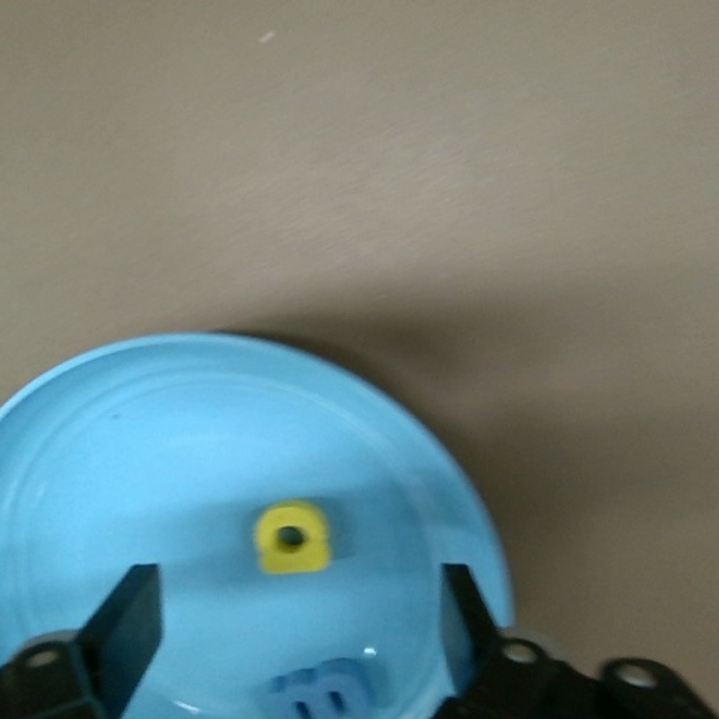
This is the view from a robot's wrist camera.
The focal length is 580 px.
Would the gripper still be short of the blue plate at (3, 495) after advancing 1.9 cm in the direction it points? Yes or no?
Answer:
Yes
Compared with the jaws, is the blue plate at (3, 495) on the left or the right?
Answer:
Left
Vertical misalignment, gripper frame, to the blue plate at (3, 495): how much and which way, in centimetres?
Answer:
Up by 1.2 cm
